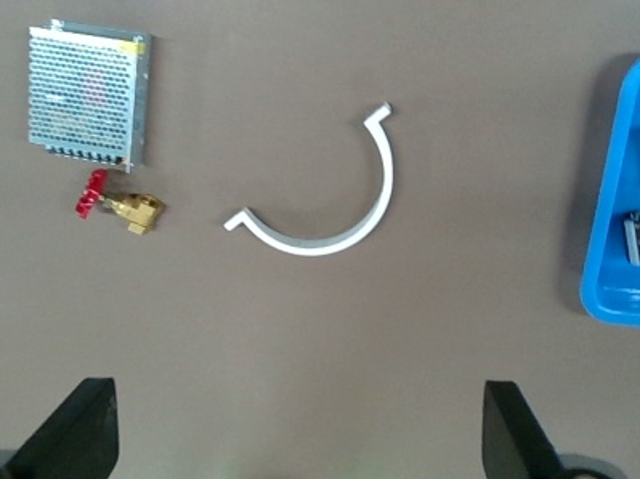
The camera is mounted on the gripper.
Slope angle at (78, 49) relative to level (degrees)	3
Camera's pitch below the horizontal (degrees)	69
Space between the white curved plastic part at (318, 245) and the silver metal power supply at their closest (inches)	4.0
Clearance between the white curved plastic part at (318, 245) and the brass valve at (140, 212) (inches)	2.6
